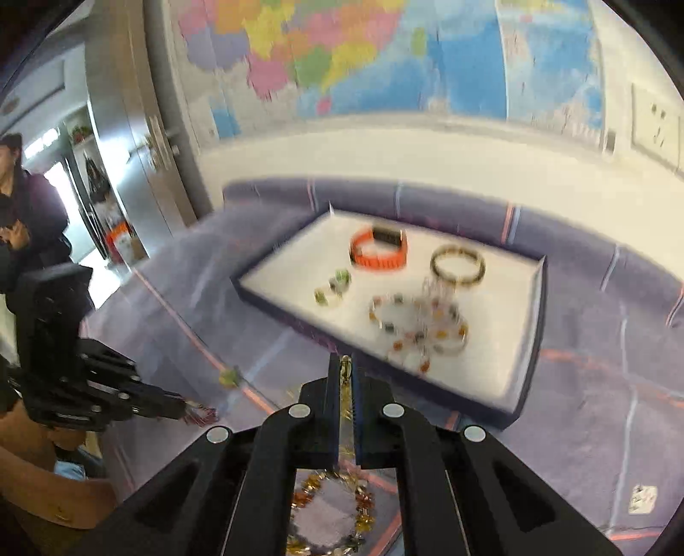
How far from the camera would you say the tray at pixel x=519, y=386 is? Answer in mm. ~151 mm.
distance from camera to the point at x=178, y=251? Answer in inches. ~16.3 in.
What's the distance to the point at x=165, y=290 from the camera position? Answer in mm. ~336 mm.
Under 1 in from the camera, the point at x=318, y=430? No.
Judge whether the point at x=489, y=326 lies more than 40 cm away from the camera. No.
